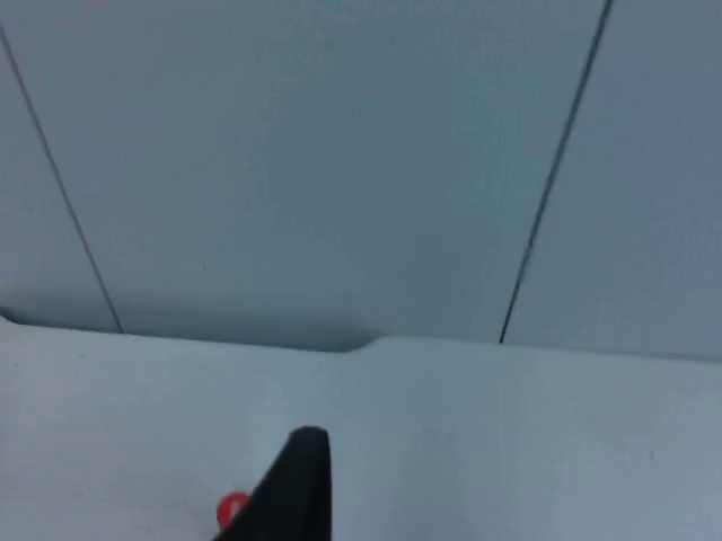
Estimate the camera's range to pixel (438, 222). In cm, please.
57.6 centimetres
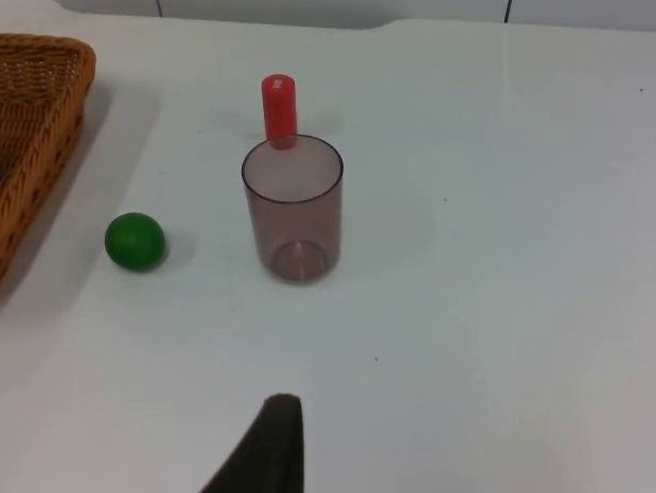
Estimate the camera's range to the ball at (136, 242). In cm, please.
48.2 centimetres
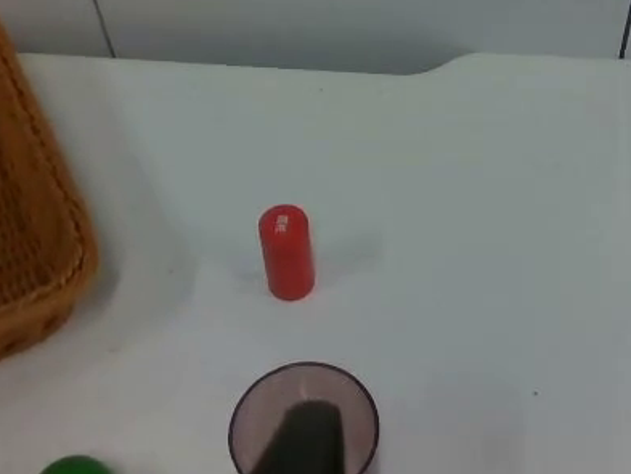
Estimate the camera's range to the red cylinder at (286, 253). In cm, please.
57.3 centimetres
